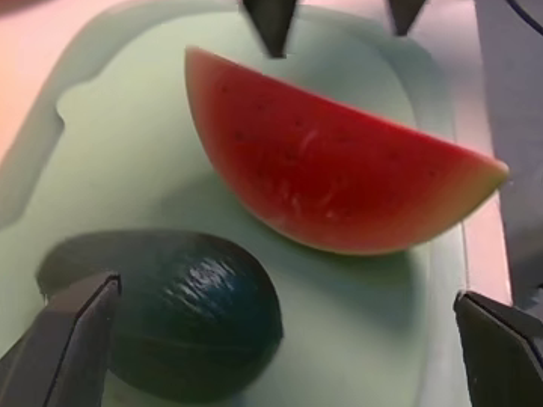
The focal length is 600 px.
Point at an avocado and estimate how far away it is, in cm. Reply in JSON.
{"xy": [199, 314], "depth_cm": 17.3}
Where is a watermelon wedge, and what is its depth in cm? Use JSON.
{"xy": [344, 180], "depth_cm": 21.9}
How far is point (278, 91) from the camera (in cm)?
22.0
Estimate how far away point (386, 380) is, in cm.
22.6
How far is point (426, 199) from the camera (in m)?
0.217
